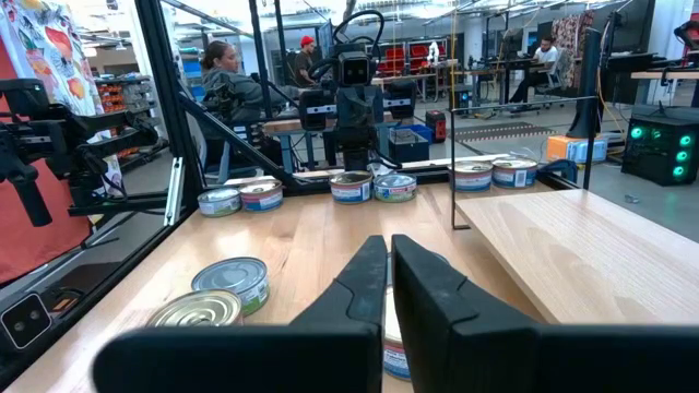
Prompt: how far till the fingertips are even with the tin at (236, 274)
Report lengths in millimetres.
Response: 265

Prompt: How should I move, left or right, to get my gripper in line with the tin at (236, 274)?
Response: left

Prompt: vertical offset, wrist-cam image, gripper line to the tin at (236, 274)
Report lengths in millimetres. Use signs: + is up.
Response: -177

